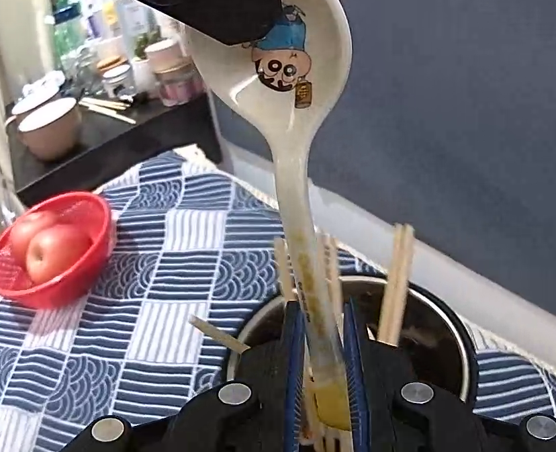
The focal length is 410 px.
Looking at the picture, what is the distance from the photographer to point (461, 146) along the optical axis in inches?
12.03

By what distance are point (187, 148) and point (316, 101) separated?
585 mm

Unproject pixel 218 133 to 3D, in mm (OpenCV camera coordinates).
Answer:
(-103, -157, 691)

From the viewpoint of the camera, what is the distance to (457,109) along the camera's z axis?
0.955ft

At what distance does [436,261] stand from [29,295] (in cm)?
42.0

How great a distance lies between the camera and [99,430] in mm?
69

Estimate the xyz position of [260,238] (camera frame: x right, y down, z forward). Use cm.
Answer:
(-2.0, 1.4, 46.4)

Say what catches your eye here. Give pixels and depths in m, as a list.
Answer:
- blue patchwork tablecloth (61, 369): 0.358 m
- steel utensil cup (440, 356): 0.166 m
- white ceramic soup spoon (297, 81): 0.094 m

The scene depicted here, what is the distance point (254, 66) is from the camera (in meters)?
0.094

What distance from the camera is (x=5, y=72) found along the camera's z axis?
34.51 inches

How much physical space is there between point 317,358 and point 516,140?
0.240m

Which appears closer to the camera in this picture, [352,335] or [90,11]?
[352,335]

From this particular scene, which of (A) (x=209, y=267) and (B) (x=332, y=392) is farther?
(A) (x=209, y=267)

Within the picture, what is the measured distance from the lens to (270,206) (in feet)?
1.669

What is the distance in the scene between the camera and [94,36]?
2.622 ft

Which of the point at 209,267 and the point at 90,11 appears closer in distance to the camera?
the point at 209,267

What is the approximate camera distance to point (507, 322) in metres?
0.326

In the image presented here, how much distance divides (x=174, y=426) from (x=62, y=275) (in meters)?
0.363
